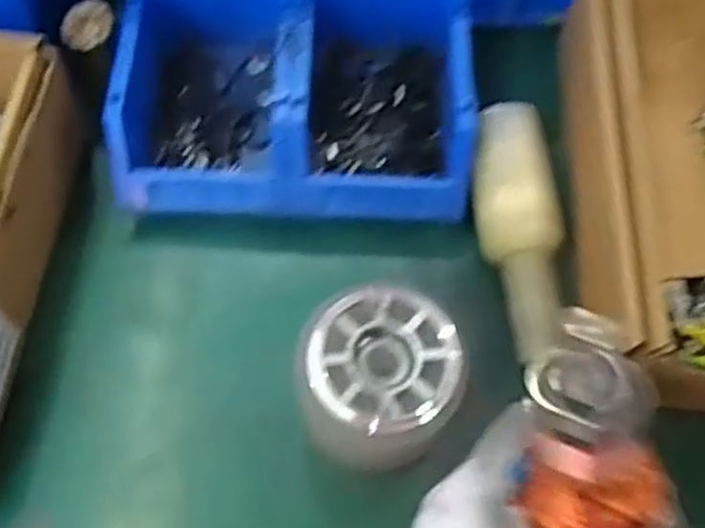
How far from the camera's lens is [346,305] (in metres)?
0.388

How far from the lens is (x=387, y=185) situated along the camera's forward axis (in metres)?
0.458

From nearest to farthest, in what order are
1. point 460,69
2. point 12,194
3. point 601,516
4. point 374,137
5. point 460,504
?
point 601,516 → point 460,504 → point 12,194 → point 460,69 → point 374,137

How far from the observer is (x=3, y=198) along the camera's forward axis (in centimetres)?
39.9

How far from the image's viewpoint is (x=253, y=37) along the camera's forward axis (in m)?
0.533

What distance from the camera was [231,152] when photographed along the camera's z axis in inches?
20.11

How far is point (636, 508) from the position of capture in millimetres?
227

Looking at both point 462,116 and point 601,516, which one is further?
point 462,116

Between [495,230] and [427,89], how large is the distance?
0.405 ft

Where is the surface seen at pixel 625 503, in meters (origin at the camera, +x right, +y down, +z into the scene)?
(0.080, 0.070, 0.227)

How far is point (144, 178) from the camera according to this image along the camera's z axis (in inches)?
18.24

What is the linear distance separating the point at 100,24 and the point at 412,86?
20.9 centimetres

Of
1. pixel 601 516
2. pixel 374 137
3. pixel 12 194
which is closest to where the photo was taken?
pixel 601 516

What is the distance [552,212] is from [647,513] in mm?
255

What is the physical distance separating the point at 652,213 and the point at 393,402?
16.6 centimetres

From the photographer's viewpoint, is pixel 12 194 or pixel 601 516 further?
pixel 12 194

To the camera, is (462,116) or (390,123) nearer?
(462,116)

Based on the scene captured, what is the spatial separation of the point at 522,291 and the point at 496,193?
0.061m

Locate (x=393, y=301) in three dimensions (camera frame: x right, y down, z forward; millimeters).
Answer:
(21, 19, 388)

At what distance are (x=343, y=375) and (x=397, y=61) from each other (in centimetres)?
24.8

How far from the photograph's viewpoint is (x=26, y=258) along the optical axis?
43.4 centimetres

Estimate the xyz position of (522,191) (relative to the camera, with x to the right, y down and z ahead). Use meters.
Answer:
(0.102, -0.043, 0.459)

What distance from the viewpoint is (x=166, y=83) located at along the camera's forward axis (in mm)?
518
